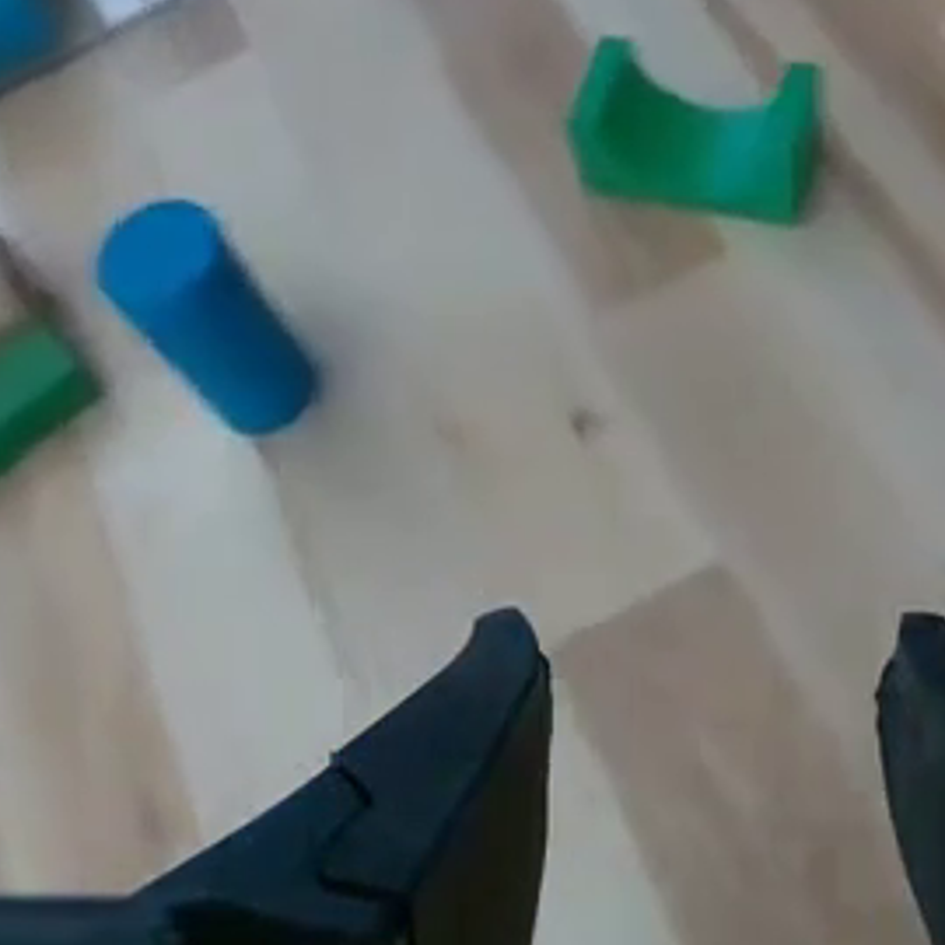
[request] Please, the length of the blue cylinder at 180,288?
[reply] 6.4cm
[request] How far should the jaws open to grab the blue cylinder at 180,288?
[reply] 2.6cm
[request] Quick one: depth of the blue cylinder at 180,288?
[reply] 24.2cm
